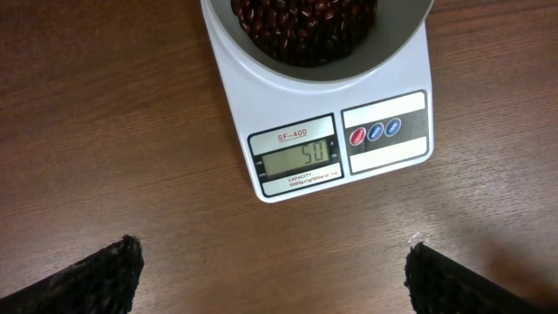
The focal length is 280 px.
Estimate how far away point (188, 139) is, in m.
0.233
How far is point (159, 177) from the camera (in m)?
0.239
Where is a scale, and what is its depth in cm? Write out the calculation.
Pixel: (334, 125)
Opposite edges: (228, 101), (431, 100)
Apparent size = sqrt((431 - 228)^2 + (101 - 100)^2) = 203 px
Real size: about 15.6 cm
Distance from the camera = focal length * real size / apparent size = 280 * 15.6 / 203 = 21.5 cm
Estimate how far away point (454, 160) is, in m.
0.255
